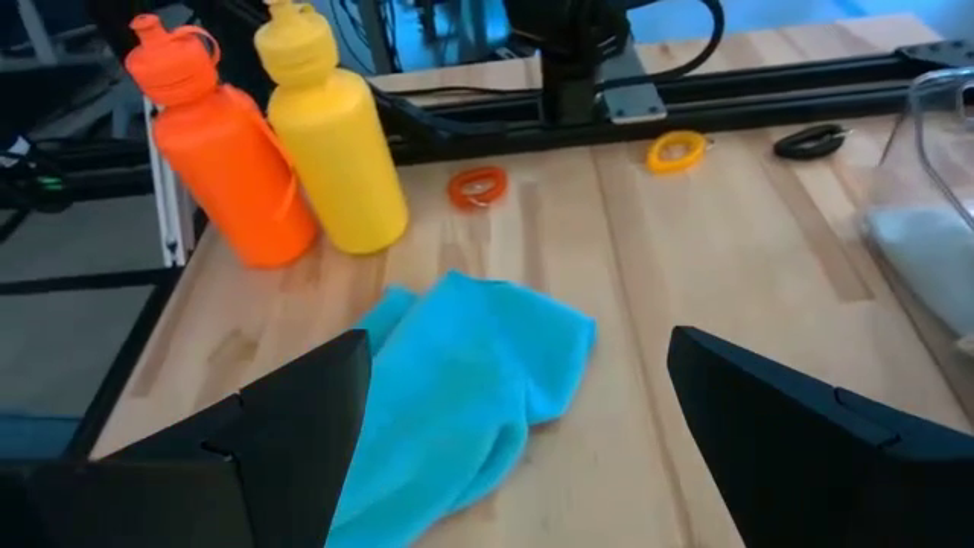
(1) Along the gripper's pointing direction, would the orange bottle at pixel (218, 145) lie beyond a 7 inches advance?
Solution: Yes
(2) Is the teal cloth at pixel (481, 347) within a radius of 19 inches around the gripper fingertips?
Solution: Yes
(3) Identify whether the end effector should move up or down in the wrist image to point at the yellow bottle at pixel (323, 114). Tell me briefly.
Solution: The answer is up.
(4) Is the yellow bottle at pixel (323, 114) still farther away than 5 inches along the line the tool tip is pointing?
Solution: Yes
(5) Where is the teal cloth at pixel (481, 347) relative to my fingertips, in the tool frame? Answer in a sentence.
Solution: The gripper should go 0.5 inches to the left, 3.7 inches down and 6.7 inches forward.
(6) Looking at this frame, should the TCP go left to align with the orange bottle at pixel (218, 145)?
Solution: Yes
